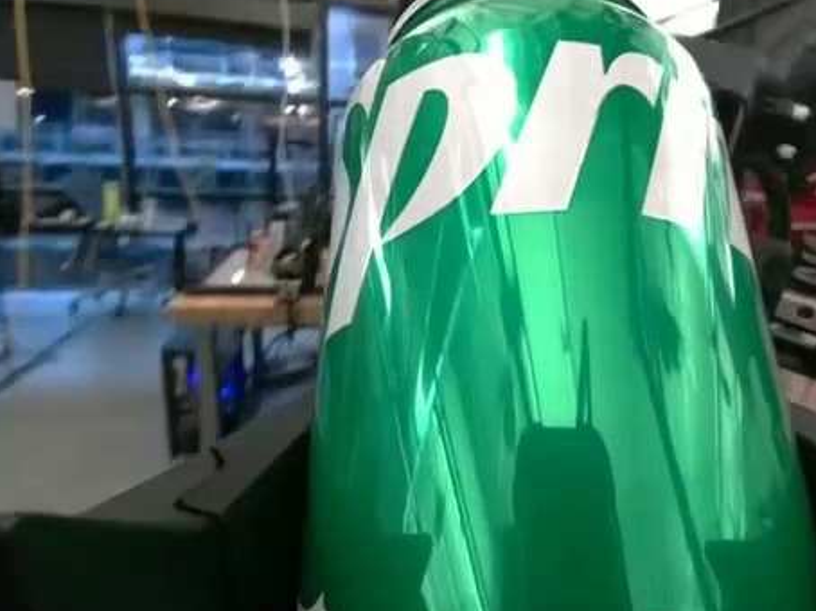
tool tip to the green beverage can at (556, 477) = 2 inches
